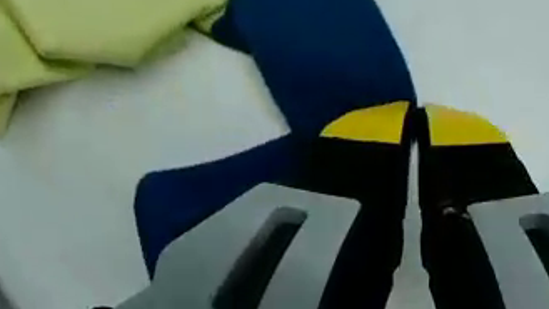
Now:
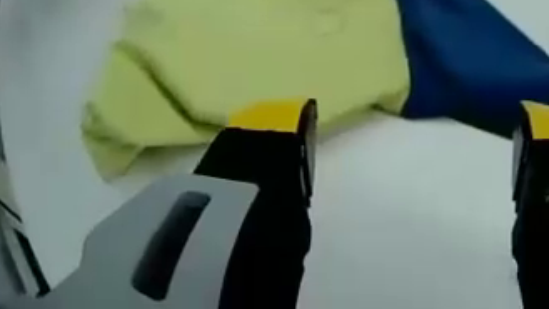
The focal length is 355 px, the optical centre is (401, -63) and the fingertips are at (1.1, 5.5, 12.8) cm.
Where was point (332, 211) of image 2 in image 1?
[143, 148]
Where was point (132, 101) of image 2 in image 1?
[1, 48]
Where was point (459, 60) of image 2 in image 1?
out of view
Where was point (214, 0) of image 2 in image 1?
out of view
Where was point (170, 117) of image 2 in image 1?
[29, 59]
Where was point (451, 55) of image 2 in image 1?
out of view
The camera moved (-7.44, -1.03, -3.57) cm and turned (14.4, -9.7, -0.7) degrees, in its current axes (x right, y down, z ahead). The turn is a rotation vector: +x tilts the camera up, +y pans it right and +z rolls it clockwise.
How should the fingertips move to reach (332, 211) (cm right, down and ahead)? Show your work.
In image 1: (143, 148)
Lens distortion: too large to triangulate
Estimated depth ~ 14.4 cm
Right of the camera ~ -3.6 cm
Down from the camera ~ 14.5 cm
From the fingertips = (right, down, depth) - fingertips = (-3.6, 14.5, 14.4) - (1.1, 5.5, 12.8) = (-4.7, 9.0, 1.6) cm
Would closing now pinch that exact spot? no
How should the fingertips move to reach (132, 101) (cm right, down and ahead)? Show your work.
In image 1: (1, 48)
Lens distortion: too large to triangulate
Estimated depth ~ 16.1 cm
Right of the camera ~ -17.3 cm
Down from the camera ~ 10.5 cm
From the fingertips = (right, down, depth) - fingertips = (-17.3, 10.5, 16.1) - (1.1, 5.5, 12.8) = (-18.4, 5.0, 3.3) cm
Would closing now pinch that exact spot? no
